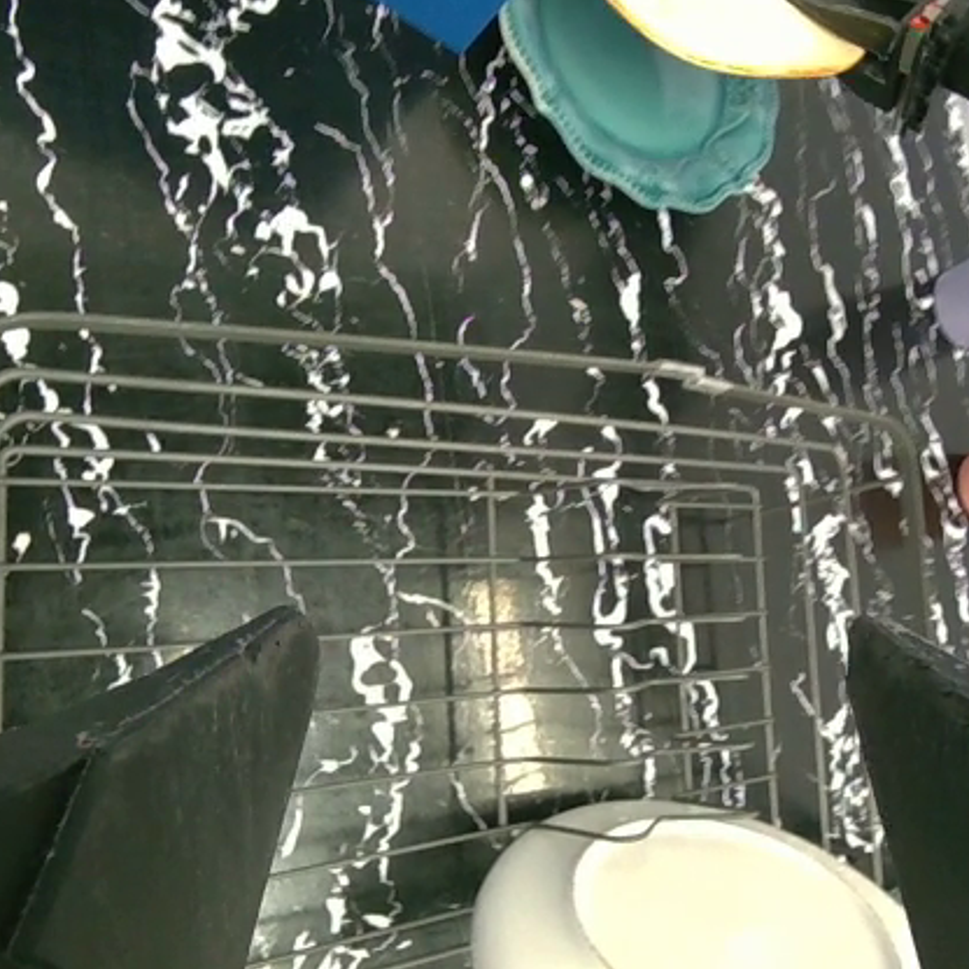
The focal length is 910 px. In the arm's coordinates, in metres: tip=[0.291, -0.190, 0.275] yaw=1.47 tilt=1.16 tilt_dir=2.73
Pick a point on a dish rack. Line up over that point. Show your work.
Dish rack: pixel (385, 450)
Where the gripper would land: (207, 662)
Offset right in the image ≈ 0.068 m
Offset up in the image ≈ 0.098 m
Image right, in the arm's axes = (cos(yaw), sin(yaw)) = (cos(1.47), sin(1.47)) = (0.101, 0.995)
Image up, in the arm's axes = (-sin(yaw), cos(yaw)) = (-0.995, 0.101)
Move = offset right × image right + offset up × image up = 0.068 × (0.101, 0.995) + 0.098 × (-0.995, 0.101) = (-0.091, 0.078) m
Target = tip + move = (0.291, -0.190) + (-0.091, 0.078) = (0.200, -0.112) m
Distance to move = √((-0.091)² + 0.078²) = 0.120 m
Already lined up (within 0.02 m)? 0.120 ≥ 0.02, so no
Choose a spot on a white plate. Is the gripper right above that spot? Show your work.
White plate: pixel (711, 951)
Where the gripper would land: (207, 662)
Offset right in the image ≈ 0.162 m
Offset up in the image ≈ -0.105 m
Image right, in the arm's axes = (cos(yaw), sin(yaw)) = (cos(1.47), sin(1.47)) = (0.101, 0.995)
Image up, in the arm's axes = (-sin(yaw), cos(yaw)) = (-0.995, 0.101)
Move = offset right × image right + offset up × image up = 0.162 × (0.101, 0.995) + (-0.105) × (-0.995, 0.101) = (0.121, 0.151) m
Target = tip + move = (0.291, -0.190) + (0.121, 0.151) = (0.412, -0.039) m
Distance to move = √(0.121² + 0.151²) = 0.193 m
Lined up (within 0.02 m)? 0.193 ≥ 0.02, so no
